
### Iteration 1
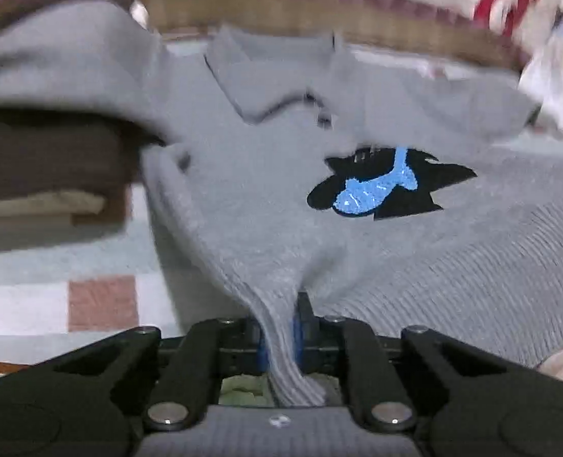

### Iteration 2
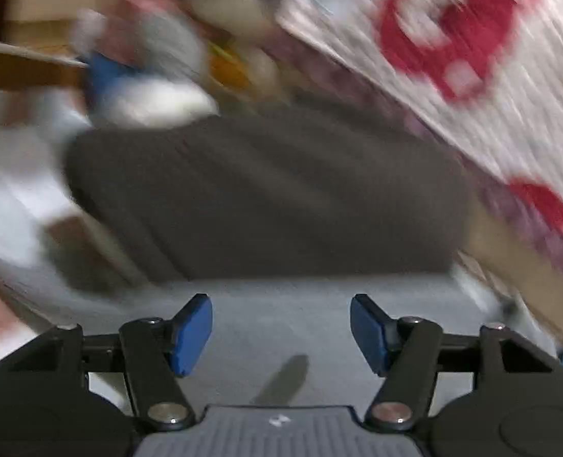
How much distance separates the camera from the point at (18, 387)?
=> 0.057 metres
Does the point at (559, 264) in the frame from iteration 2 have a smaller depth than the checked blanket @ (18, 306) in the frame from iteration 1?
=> nope
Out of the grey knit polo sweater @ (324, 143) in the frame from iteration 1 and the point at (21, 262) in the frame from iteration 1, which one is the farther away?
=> the grey knit polo sweater @ (324, 143) in the frame from iteration 1
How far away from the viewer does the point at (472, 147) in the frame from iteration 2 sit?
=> 0.499 metres
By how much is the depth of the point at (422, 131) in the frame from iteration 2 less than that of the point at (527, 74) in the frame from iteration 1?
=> 0.292 metres
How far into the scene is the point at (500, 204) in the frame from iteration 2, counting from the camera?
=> 0.512 metres
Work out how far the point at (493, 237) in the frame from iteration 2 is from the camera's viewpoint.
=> 0.539 metres
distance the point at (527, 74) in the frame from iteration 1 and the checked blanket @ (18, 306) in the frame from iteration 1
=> 1.174 metres
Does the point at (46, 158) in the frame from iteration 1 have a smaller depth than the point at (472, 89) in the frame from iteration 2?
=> yep
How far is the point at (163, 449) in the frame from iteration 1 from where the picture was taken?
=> 0.051 metres
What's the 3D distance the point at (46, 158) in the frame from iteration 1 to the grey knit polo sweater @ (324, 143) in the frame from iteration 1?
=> 0.323 metres
